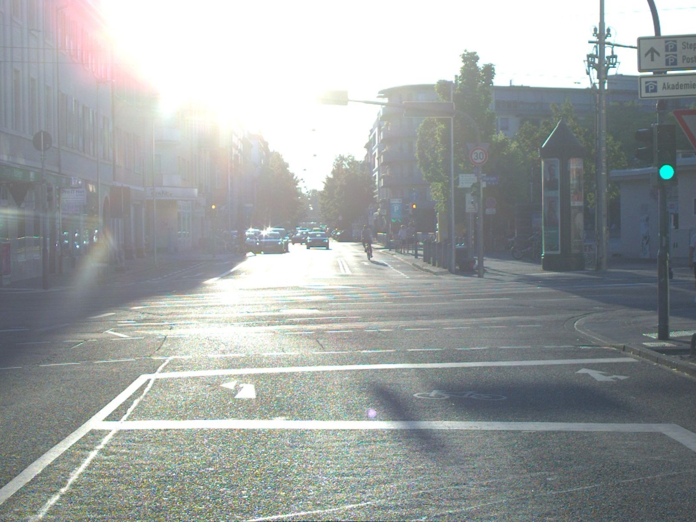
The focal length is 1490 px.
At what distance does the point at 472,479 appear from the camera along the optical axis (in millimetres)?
9531

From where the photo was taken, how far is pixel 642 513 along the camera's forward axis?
27.7 feet

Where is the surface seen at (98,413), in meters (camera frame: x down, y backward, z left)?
(1.31, -12.92, 2.17)

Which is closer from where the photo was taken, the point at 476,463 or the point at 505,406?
the point at 476,463

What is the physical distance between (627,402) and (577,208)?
39856mm

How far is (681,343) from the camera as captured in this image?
20.2 m

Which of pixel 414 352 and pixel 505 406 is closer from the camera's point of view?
pixel 505 406

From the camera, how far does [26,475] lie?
31.2ft

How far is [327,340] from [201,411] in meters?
9.03

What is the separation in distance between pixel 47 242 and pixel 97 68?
1403cm

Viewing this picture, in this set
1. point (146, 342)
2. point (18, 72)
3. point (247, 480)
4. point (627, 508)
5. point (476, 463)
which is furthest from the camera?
point (18, 72)

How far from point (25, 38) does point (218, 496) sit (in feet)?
139

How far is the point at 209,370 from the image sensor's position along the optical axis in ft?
53.6

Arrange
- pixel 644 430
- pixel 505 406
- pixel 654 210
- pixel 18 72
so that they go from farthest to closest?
pixel 654 210 > pixel 18 72 > pixel 505 406 > pixel 644 430

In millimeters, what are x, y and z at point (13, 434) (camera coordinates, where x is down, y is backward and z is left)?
(1346, -11584, 2607)

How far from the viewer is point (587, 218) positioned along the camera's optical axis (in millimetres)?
53271

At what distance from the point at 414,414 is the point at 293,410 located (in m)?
1.06

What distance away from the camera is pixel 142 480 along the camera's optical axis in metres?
9.27

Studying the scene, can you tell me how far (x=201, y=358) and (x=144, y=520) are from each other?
10326 mm

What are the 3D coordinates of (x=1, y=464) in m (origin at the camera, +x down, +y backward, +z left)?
(1.35, -9.95, 2.32)

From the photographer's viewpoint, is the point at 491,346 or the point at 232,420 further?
the point at 491,346

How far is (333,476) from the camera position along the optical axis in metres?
9.45

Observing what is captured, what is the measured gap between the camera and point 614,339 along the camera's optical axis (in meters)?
22.2
